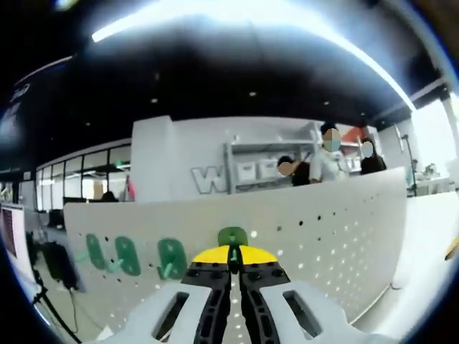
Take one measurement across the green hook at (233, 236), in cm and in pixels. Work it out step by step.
Physical size ≈ 2.5 cm
Edge pixels: (217, 236), (247, 236)
Size in the image = 247 - 217 = 30 px
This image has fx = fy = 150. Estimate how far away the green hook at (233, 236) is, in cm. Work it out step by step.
Distance = focal length * physical size / size in the image = 150 * 2.5 / 30 = 12.5 cm
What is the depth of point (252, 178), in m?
2.038
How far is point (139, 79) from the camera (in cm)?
154.3
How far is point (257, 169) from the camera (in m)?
2.086
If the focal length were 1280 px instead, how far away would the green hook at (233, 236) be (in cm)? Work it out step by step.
Distance = focal length * physical size / size in the image = 1280 * 2.5 / 30 = 106.7 cm
